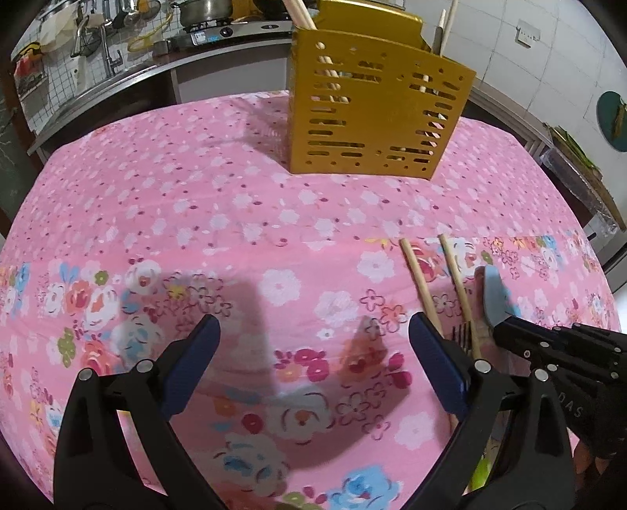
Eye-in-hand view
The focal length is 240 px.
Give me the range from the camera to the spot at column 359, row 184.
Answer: 20.8 cm
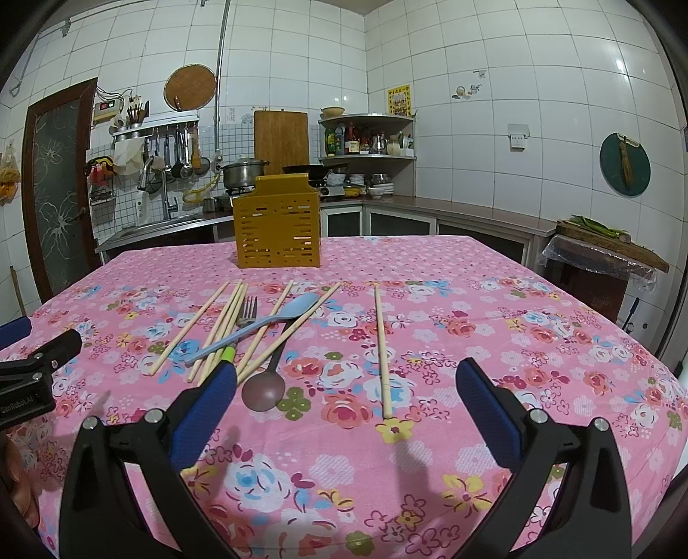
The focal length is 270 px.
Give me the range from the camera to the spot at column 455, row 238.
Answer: 66.0 cm
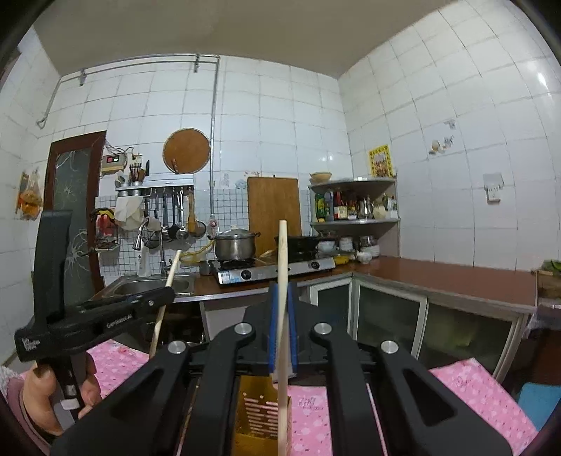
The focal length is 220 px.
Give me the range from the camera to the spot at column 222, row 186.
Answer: 154.5 cm
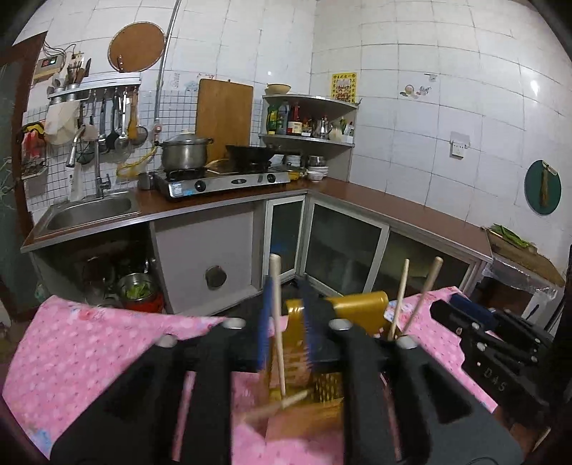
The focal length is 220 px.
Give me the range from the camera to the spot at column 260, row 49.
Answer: 129.6 cm
